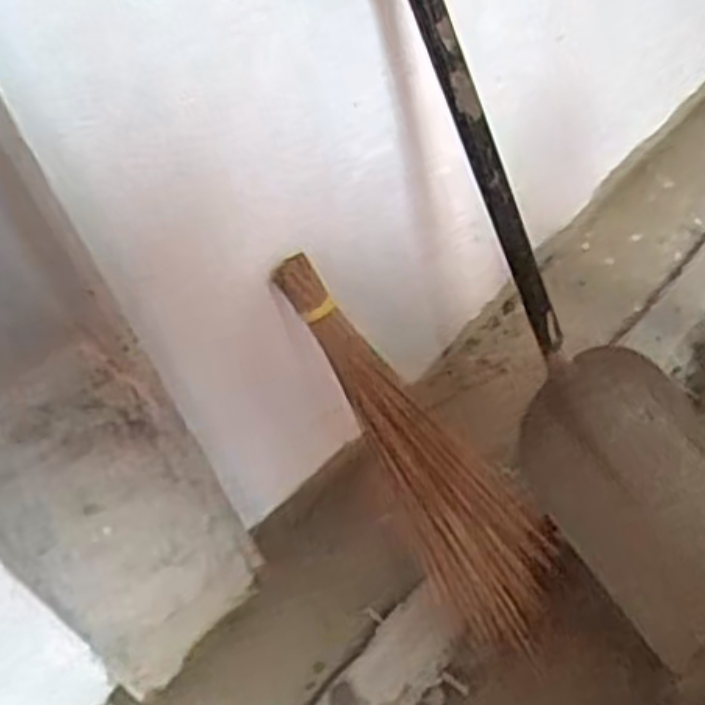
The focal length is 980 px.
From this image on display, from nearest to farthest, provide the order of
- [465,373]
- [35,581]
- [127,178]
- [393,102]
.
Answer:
[127,178] → [35,581] → [393,102] → [465,373]

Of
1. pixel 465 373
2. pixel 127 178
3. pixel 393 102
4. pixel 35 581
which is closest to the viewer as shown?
pixel 127 178

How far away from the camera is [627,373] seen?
1277 millimetres

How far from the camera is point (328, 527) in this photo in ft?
4.851

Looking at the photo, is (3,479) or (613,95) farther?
(613,95)

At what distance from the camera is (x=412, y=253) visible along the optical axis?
137.3 cm

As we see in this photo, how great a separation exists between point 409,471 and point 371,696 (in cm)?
27.4

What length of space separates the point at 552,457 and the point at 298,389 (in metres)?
0.341

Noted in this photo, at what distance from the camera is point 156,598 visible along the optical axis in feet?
3.764

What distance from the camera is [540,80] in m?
1.378

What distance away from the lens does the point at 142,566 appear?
1.120 metres

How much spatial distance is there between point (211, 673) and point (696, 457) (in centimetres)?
70.7

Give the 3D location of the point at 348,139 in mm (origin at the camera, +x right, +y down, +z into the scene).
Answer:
(-5, -250, 1140)

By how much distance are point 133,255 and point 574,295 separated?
894 millimetres

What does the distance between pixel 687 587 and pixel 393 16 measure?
815 millimetres

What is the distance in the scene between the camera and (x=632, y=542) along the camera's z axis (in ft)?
4.237

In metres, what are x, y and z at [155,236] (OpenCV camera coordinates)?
(-0.192, -0.115, 0.979)

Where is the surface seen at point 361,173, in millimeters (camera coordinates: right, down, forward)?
(11, -218, 1183)

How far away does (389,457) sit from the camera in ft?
4.005

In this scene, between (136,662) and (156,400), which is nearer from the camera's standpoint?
(156,400)

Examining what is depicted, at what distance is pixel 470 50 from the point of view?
124.0cm

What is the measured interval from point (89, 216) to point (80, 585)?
1.323ft
